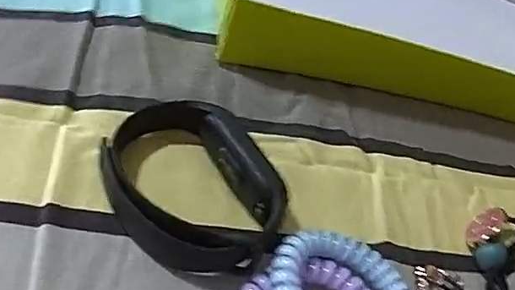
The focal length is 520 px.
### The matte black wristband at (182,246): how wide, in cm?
5.3

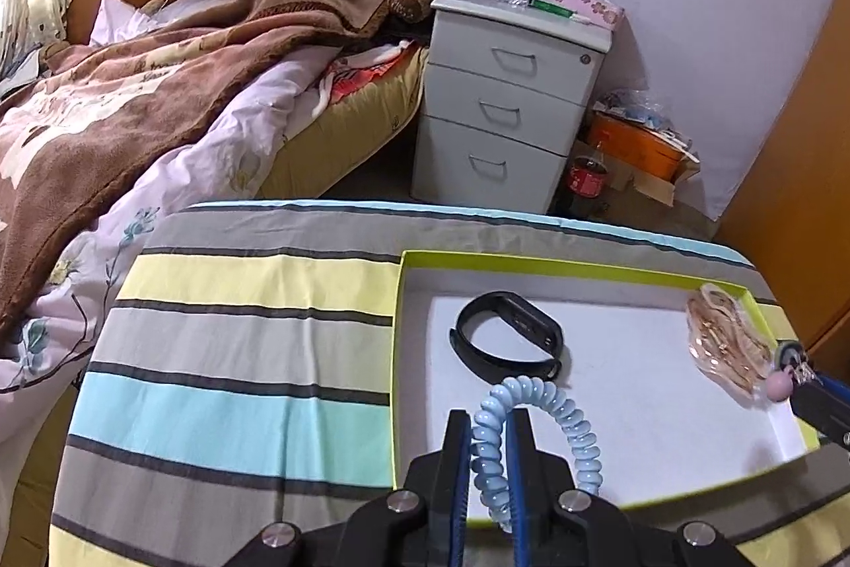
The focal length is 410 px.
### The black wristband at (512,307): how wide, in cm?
6.7

